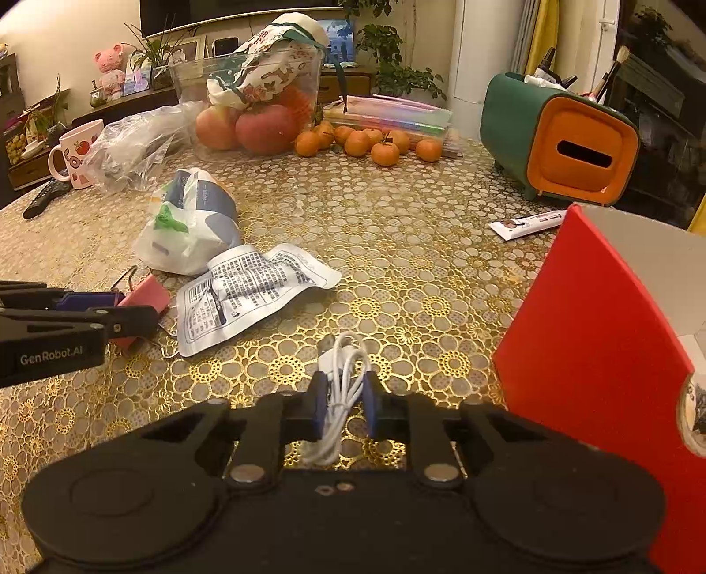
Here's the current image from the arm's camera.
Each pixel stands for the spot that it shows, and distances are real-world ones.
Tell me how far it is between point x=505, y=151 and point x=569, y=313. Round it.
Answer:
31 cm.
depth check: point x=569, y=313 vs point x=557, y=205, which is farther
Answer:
Point x=557, y=205.
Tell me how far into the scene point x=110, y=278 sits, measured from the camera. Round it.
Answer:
23 cm.
